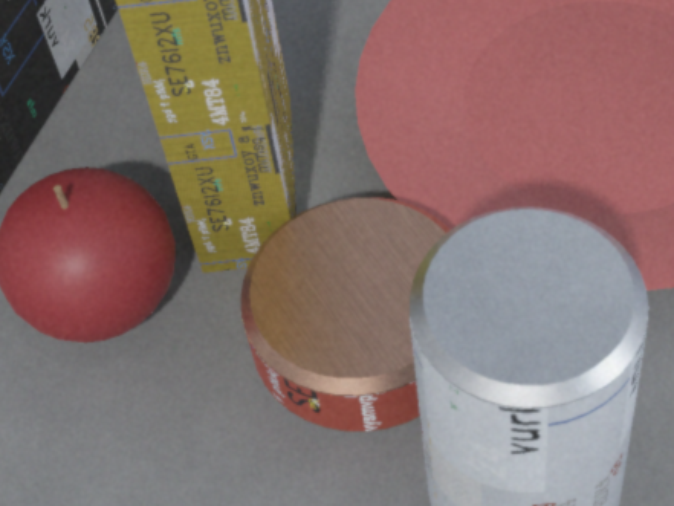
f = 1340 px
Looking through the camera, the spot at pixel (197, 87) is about 446 mm away.
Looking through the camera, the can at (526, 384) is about 352 mm away.
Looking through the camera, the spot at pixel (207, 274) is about 533 mm away.
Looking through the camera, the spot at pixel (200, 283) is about 531 mm away.
